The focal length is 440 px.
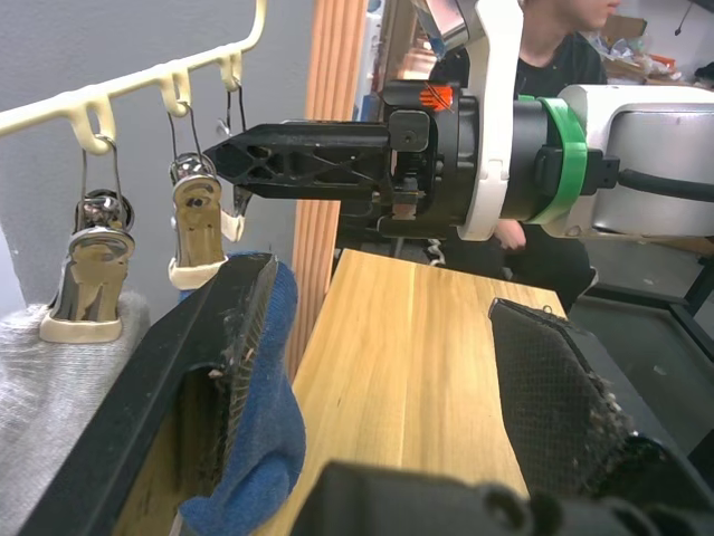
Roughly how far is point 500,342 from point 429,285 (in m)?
0.489

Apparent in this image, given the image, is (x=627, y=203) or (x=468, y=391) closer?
(x=627, y=203)

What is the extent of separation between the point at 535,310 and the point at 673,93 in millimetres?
123

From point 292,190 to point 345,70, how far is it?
0.311 meters

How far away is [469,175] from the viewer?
0.514 ft

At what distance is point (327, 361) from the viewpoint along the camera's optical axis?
1.546 feet

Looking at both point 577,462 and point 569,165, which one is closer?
point 577,462

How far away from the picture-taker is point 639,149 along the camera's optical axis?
15.4 cm

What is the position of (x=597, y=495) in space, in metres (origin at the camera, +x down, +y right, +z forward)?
(0.034, 0.035, 0.064)

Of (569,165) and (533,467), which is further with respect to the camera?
(569,165)

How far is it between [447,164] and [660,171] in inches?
3.00

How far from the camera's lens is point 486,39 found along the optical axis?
148 mm

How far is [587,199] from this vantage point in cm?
16.6

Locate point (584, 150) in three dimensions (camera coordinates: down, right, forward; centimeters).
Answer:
(-4.1, 8.0, 15.2)

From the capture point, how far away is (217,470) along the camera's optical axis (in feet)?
0.224

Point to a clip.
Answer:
(87, 294)

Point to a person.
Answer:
(557,46)

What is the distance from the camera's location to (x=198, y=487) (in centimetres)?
6.9

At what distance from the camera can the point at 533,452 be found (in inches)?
3.18
